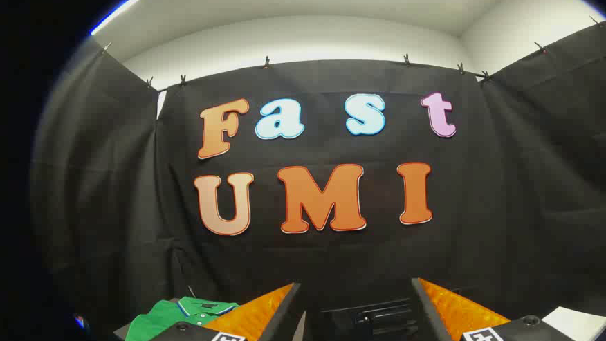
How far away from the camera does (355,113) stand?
108.5 centimetres

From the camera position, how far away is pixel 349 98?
1.113m

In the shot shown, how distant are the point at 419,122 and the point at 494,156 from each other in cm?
52.2

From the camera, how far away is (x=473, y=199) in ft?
2.971

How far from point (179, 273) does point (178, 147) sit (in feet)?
2.591

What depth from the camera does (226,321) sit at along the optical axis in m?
0.087

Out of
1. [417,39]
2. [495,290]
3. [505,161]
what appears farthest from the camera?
[417,39]

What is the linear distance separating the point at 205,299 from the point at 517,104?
234.8 centimetres

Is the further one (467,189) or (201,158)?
(201,158)

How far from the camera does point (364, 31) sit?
1.396 meters

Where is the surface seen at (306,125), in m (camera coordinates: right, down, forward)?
(0.012, -0.253, 1.098)

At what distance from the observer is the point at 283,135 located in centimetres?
110.0

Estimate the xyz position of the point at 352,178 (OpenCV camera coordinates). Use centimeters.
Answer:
(22.0, 4.1, 99.7)

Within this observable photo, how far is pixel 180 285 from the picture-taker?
0.976 meters

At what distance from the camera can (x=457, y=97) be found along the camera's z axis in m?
1.079

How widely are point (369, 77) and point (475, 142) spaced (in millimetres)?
738

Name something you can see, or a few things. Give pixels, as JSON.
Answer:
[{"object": "striped collar", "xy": [185, 310]}]

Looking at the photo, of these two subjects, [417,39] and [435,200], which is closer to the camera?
[435,200]
